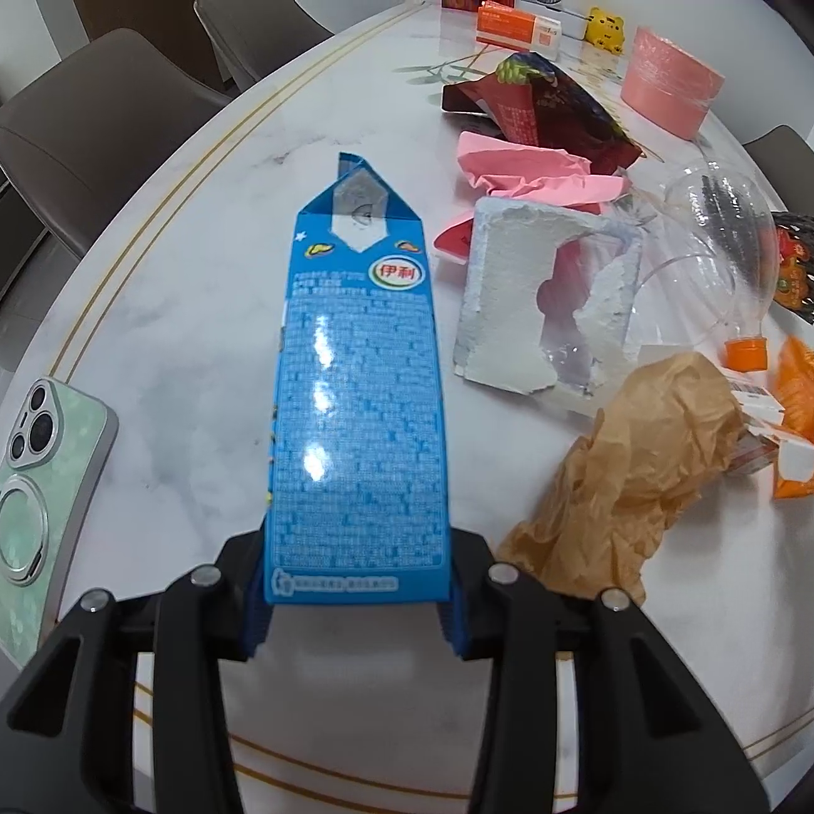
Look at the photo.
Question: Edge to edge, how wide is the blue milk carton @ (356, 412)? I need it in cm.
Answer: 3.8 cm

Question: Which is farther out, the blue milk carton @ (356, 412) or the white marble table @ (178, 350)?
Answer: the white marble table

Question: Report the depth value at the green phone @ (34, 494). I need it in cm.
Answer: 13.9 cm

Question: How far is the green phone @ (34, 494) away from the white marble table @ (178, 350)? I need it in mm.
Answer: 109 mm

